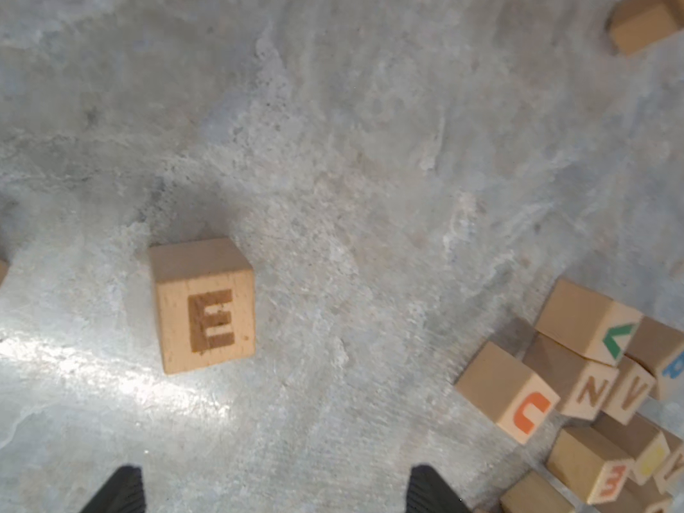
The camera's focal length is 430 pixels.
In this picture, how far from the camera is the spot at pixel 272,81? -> ~143 mm.
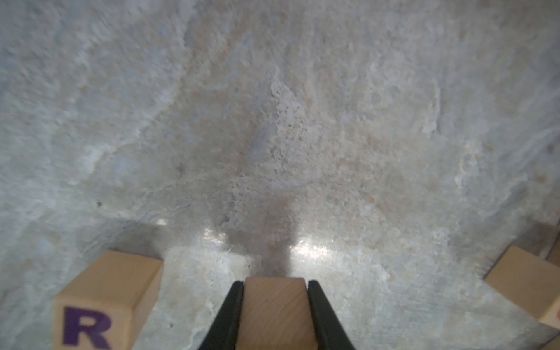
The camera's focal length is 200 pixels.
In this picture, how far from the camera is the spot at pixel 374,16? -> ~86 mm.
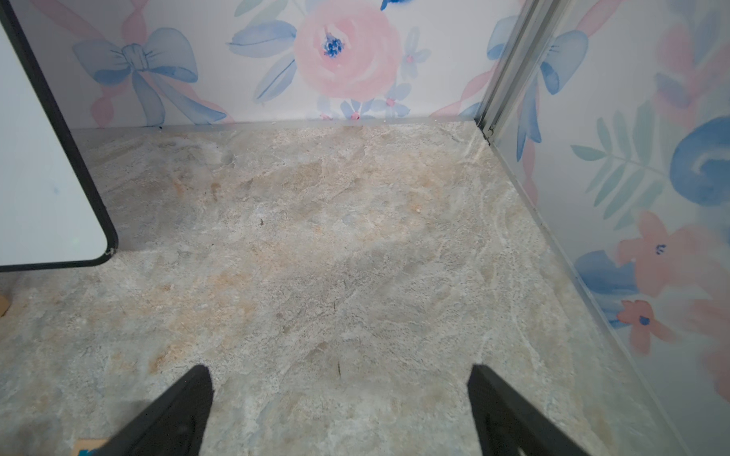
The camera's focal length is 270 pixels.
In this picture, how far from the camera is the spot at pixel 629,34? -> ~268 mm.
